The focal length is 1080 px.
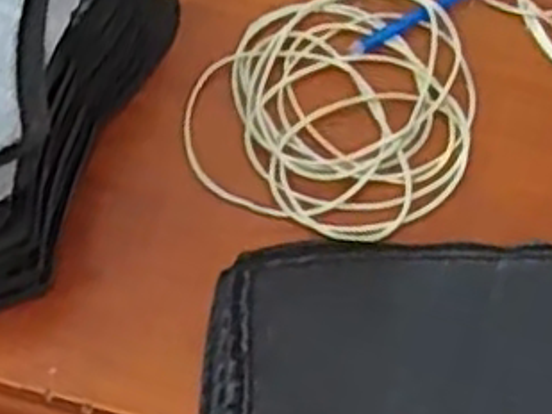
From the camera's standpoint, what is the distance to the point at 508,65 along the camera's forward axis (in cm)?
44.3

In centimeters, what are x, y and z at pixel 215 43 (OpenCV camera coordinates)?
(-2.5, -6.6, 44.1)

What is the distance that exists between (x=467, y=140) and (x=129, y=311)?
14.7 cm

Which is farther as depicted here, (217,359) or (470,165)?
(470,165)

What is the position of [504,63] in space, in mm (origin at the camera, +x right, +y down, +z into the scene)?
(94, -59, 443)

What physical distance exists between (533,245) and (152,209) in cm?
14.3

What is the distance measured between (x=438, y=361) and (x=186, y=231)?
0.105m

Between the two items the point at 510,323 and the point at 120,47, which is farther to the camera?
the point at 120,47

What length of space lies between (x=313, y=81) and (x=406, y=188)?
0.199ft

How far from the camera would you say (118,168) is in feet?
1.366

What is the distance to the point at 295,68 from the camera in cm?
43.7

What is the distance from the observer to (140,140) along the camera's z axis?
422 millimetres

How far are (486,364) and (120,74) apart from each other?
0.180 metres

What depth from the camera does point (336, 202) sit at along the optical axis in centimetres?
40.7

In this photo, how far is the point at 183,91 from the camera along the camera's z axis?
1.416 ft

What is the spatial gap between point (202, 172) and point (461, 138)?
0.335 feet

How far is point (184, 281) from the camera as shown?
0.395 meters

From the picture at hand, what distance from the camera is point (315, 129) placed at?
1.387ft

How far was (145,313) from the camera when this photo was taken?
0.389 m

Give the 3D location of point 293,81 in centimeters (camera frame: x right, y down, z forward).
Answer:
(0.7, -5.0, 43.4)

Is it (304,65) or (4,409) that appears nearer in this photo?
(4,409)
